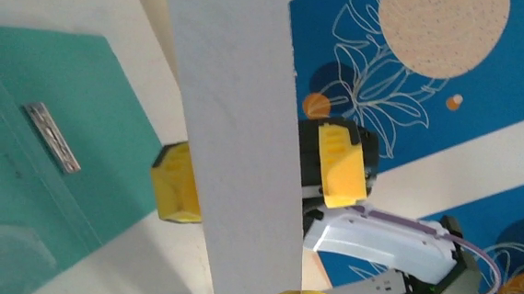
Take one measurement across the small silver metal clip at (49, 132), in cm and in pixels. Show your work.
Actual size ≈ 10.0 cm
Edges: (32, 103), (73, 172)
Apparent size = sqrt((73 - 32)^2 + (172 - 103)^2) = 80 px
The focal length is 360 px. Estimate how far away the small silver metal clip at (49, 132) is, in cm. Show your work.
Distance from the camera = focal length * actual size / apparent size = 360 * 10.0 / 80 = 45.0 cm
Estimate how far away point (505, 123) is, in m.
0.718
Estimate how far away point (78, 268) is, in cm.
43.7
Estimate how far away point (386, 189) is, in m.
0.802
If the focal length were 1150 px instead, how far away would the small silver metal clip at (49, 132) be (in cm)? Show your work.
Distance from the camera = focal length * actual size / apparent size = 1150 * 10.0 / 80 = 143.8 cm
